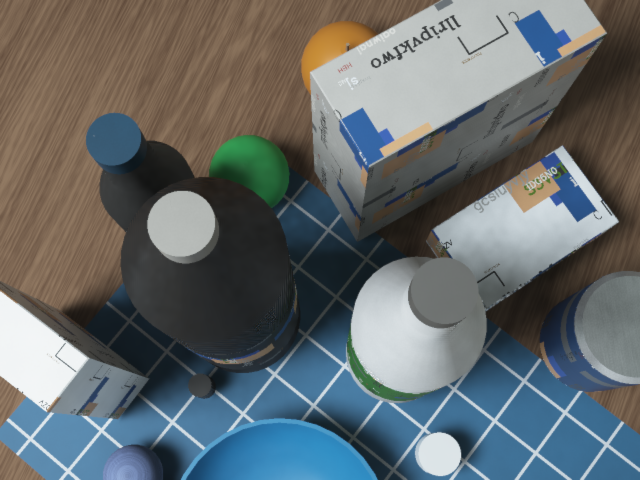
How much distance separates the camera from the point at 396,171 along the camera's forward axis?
1.885 feet

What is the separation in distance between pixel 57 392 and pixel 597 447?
1.308ft

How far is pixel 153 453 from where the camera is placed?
26.33 inches

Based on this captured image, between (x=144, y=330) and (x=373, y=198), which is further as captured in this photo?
(x=144, y=330)

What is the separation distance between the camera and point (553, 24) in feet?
1.783

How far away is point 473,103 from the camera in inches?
21.01

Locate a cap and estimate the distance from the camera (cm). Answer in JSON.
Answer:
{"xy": [201, 386], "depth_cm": 67.6}

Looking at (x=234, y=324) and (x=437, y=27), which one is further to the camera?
(x=437, y=27)

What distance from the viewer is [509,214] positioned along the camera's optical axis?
27.04 inches

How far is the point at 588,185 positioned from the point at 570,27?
0.585 feet

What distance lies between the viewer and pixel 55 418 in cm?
69.9

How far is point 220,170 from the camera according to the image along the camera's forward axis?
0.683 meters

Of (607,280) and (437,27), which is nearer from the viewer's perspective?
(437,27)

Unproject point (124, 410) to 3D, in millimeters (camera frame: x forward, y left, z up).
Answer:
(698, 147, -128)

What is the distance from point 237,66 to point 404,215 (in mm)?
183

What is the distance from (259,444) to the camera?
673 mm

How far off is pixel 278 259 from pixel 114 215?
153 millimetres

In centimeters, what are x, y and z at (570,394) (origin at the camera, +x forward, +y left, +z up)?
(70.0, -18.9, -11.6)
